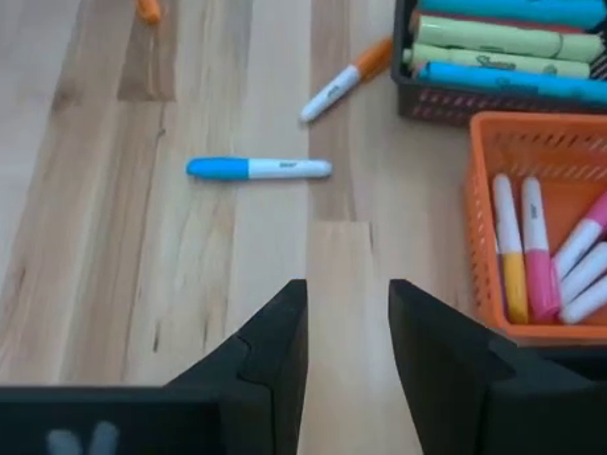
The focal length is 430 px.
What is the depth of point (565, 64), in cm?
27.8
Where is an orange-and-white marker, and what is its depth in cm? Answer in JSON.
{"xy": [372, 64], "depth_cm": 29.2}
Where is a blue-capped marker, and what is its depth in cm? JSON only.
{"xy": [206, 168], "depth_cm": 26.0}
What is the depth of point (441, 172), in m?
0.272
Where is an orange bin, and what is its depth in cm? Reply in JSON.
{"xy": [579, 151], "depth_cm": 24.3}
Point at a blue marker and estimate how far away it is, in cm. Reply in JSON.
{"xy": [601, 91], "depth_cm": 25.3}
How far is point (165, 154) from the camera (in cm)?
27.5
